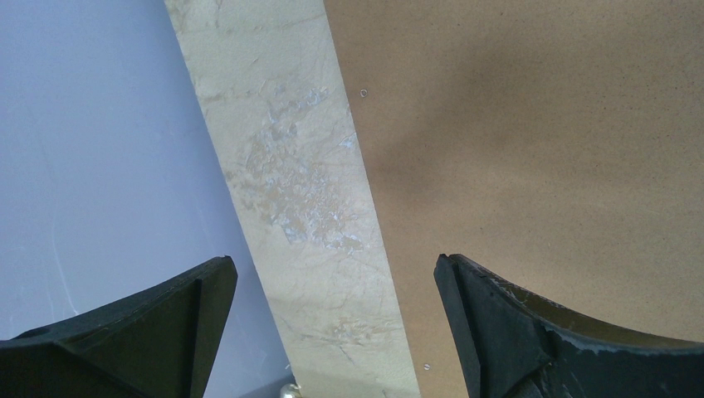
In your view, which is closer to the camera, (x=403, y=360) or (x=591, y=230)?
(x=591, y=230)

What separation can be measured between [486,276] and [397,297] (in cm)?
14.5

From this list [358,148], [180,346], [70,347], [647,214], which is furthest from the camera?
[358,148]

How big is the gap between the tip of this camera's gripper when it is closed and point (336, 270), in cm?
12.7

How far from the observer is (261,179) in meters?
0.280

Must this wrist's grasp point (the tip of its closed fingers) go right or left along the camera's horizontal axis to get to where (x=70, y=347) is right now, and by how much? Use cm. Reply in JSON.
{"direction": "left", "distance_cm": 4.3}

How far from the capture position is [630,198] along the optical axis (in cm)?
16.1

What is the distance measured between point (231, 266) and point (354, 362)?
0.194 meters

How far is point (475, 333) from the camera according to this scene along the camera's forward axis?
0.111 m

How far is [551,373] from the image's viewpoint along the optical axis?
6.9cm

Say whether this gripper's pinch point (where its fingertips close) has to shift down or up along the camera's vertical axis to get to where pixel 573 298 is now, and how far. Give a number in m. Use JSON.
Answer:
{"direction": "down", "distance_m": 0.027}

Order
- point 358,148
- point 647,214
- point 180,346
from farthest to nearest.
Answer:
point 358,148, point 647,214, point 180,346

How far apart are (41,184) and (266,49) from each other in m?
0.178

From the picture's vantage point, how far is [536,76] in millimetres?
164

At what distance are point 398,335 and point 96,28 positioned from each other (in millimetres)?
323

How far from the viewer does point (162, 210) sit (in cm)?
30.6

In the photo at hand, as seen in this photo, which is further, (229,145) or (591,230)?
(229,145)

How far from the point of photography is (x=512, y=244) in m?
0.197

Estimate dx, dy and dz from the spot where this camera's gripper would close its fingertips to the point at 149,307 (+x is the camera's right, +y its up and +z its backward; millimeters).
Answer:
(-44, -1, 61)

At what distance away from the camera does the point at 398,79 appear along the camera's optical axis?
19.7 centimetres

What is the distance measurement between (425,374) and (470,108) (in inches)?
7.57

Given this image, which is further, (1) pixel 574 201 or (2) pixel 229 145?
(2) pixel 229 145

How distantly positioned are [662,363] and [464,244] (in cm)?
16.8

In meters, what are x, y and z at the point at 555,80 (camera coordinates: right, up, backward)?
(0.090, 0.056, -0.161)

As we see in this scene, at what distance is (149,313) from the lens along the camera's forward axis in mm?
85

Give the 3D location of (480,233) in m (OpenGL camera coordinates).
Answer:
(0.071, -0.018, -0.205)

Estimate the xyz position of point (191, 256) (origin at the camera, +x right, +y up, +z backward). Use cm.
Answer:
(-15.2, -5.0, -32.6)
